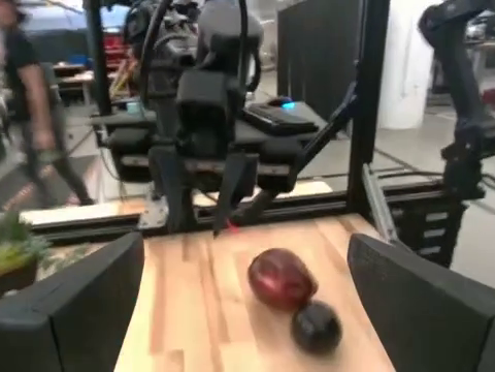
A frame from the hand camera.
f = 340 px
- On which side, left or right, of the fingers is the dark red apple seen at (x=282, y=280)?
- Right.
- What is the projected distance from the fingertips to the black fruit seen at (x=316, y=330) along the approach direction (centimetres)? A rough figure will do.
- 20 cm.
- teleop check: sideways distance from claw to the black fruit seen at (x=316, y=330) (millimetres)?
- 99 mm to the right.
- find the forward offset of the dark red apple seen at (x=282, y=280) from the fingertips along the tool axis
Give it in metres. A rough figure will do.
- 0.26 m.
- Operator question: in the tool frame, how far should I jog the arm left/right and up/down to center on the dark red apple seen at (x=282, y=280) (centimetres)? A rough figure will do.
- 7 cm to the right, 20 cm down.
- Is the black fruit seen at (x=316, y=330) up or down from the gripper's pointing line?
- Down.
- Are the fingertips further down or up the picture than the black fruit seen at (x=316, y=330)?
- Up.
